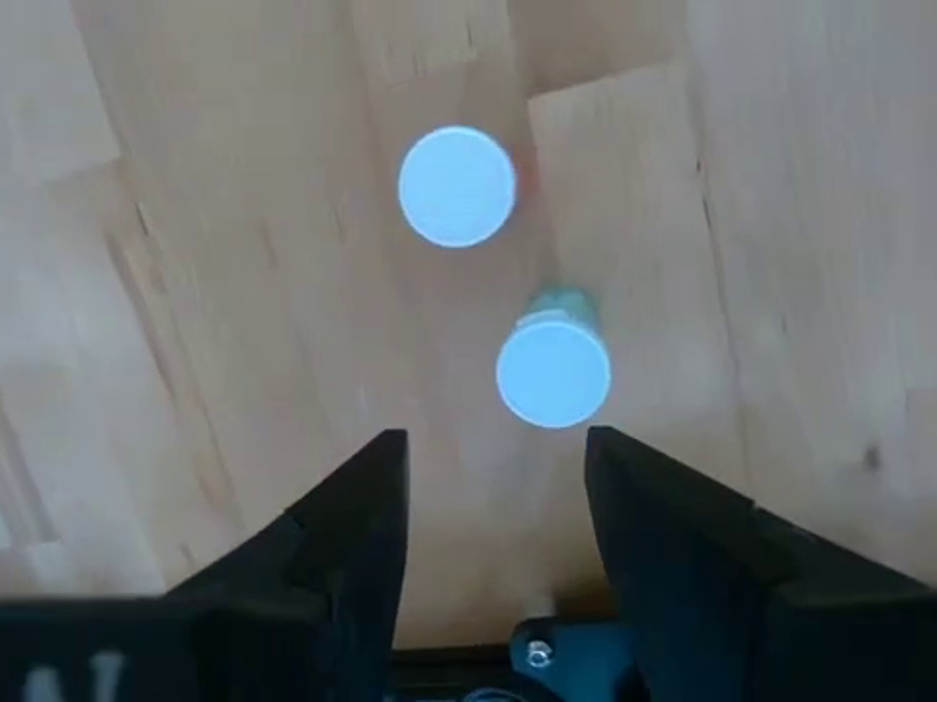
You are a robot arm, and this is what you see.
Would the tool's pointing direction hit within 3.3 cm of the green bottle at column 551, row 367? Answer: Yes.
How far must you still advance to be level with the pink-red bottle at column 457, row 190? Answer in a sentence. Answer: The approach depth from the fingertips to the pink-red bottle at column 457, row 190 is about 0.047 m.
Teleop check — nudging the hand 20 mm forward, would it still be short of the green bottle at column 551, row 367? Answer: Yes.
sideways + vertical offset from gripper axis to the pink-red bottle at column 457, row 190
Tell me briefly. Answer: You'd move 0.008 m to the left and 0.040 m up.
